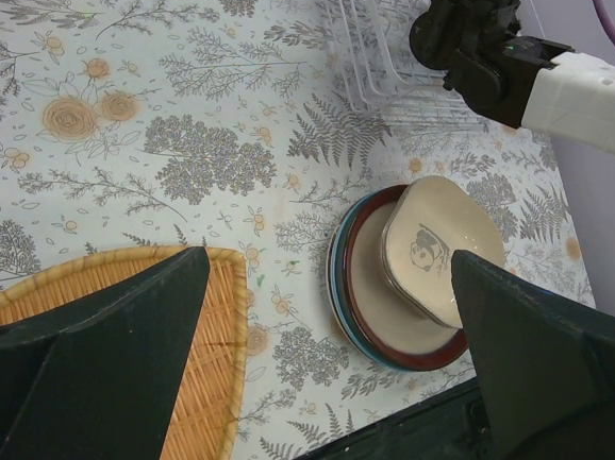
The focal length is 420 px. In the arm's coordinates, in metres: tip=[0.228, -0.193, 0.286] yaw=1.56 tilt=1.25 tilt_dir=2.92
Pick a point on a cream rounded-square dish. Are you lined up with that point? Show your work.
Cream rounded-square dish: at (436, 220)
Spot straight below the gripper: (167, 307)
Error right in the image ≈ 0.270 m
Error up in the image ≈ 0.107 m
Image right, in the arm's axes = (cos(yaw), sin(yaw)) = (cos(1.56), sin(1.56)) = (0.011, 1.000)
Image up, in the arm's axes = (-sin(yaw), cos(yaw)) = (-1.000, 0.011)
Move = error right * image right + error up * image up = 0.270 * (0.011, 1.000) + 0.107 * (-1.000, 0.011) = (-0.104, 0.271) m
Target = tip + move = (0.228, -0.193) + (-0.104, 0.271) = (0.124, 0.078) m
Length of the move = sqrt((-0.104)^2 + 0.271^2) = 0.290 m
Lined up (within 0.02 m)? 0.290 >= 0.02, so no
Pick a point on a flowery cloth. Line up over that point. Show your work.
Flowery cloth: at (173, 106)
Spot straight below the gripper: (167, 307)
Error right in the image ≈ -0.019 m
Error up in the image ≈ 0.190 m
Image right, in the arm's axes = (cos(yaw), sin(yaw)) = (cos(1.56), sin(1.56)) = (0.011, 1.000)
Image up, in the arm's axes = (-sin(yaw), cos(yaw)) = (-1.000, 0.011)
Move = error right * image right + error up * image up = -0.019 * (0.011, 1.000) + 0.190 * (-1.000, 0.011) = (-0.190, -0.017) m
Target = tip + move = (0.228, -0.193) + (-0.190, -0.017) = (0.038, -0.210) m
Length of the move = sqrt((-0.190)^2 + (-0.017)^2) = 0.191 m
Already lined up (within 0.02 m)? 0.191 >= 0.02, so no
